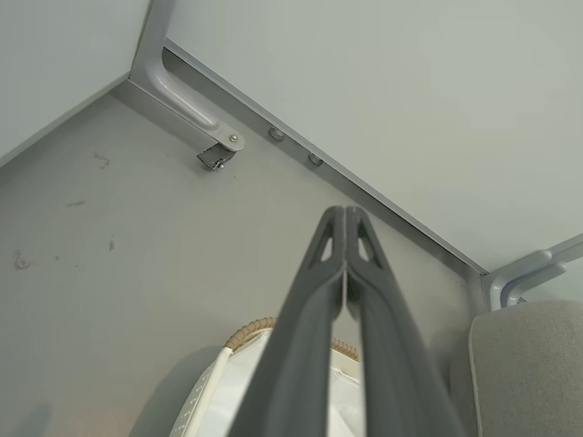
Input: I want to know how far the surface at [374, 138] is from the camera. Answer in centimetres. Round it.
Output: Maybe 67 centimetres.
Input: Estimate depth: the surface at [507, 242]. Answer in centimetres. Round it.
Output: Approximately 77 centimetres.
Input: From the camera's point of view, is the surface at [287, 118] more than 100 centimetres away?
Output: no
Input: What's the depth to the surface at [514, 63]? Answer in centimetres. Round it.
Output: It's roughly 50 centimetres from the lens.
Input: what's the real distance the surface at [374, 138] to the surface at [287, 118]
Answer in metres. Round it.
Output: Around 0.18 metres, point to point.
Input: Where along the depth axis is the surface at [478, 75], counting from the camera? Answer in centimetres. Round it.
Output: The surface at [478, 75] sits about 52 centimetres away.
